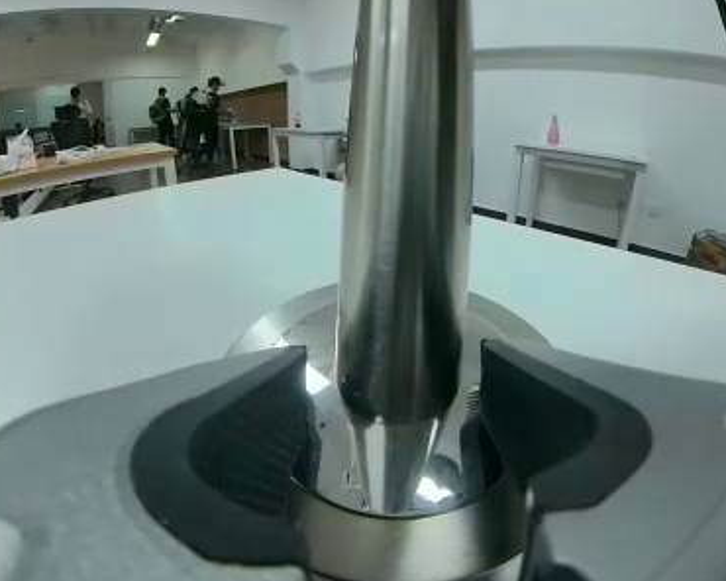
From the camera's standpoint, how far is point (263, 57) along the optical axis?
12.334ft

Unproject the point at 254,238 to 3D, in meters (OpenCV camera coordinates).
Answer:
(-0.122, -0.054, 0.320)

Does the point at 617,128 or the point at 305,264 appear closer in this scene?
the point at 305,264

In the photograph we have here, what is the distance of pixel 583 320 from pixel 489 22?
8.806 ft

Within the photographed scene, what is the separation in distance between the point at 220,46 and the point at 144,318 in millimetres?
6621

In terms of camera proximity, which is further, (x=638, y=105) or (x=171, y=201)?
(x=638, y=105)

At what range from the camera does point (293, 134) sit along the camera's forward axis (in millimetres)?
2634

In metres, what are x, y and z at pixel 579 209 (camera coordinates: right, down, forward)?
(1.769, -0.568, 1.989)

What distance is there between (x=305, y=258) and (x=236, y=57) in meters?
6.277

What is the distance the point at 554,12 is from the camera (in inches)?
48.97

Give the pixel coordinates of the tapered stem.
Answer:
(405, 103)

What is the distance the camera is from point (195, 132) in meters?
3.831

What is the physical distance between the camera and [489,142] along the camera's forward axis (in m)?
2.195

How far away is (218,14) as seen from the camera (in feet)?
7.573

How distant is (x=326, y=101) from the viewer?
3288 millimetres

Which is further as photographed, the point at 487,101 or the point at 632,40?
the point at 487,101

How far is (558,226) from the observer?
2.190 m

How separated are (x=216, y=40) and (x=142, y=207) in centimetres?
631.6
